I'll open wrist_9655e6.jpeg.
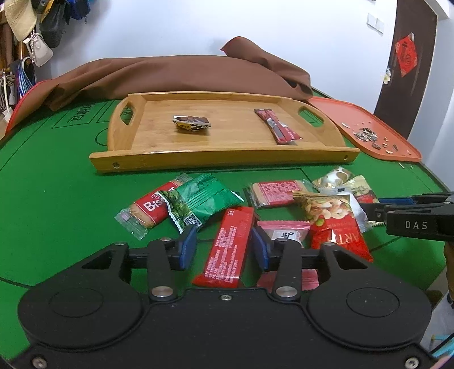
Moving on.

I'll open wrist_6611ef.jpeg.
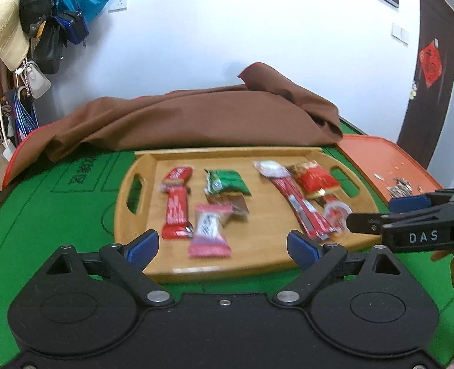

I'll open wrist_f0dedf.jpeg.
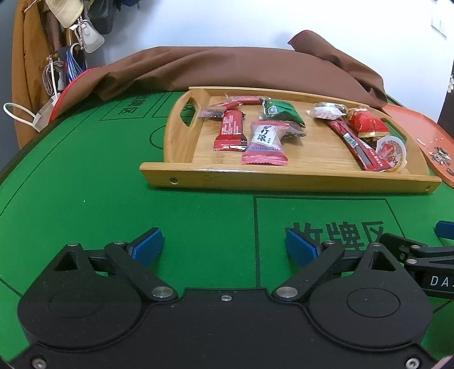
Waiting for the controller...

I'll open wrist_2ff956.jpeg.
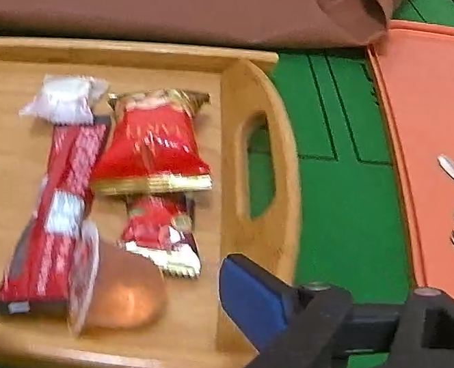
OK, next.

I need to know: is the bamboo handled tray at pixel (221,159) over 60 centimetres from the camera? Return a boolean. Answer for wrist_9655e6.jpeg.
False
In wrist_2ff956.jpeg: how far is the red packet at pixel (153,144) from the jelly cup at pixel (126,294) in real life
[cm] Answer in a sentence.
Measured point to point, the jelly cup at pixel (126,294) and the red packet at pixel (153,144) are 8.8 centimetres apart.
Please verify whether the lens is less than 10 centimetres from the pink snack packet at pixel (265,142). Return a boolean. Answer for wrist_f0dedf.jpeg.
False
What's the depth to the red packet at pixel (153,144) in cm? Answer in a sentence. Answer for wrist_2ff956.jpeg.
Relative to the camera, the red packet at pixel (153,144) sits at a depth of 26.5 centimetres.
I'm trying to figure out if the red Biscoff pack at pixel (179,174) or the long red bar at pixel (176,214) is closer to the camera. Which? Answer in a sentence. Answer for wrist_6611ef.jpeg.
Of the red Biscoff pack at pixel (179,174) and the long red bar at pixel (176,214), the lower depth value goes to the long red bar.
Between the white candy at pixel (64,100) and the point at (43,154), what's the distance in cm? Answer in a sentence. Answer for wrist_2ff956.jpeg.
The direct distance between the white candy at pixel (64,100) and the point at (43,154) works out to 3.7 centimetres.
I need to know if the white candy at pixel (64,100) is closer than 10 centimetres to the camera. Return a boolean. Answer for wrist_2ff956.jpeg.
False
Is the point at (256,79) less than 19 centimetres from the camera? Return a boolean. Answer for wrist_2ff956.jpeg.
False
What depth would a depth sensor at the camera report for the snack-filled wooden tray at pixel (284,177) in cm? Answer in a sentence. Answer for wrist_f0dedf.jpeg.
The distance between the camera and the snack-filled wooden tray at pixel (284,177) comes out to 18.6 centimetres.
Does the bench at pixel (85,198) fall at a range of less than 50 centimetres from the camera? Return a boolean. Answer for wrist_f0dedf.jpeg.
True
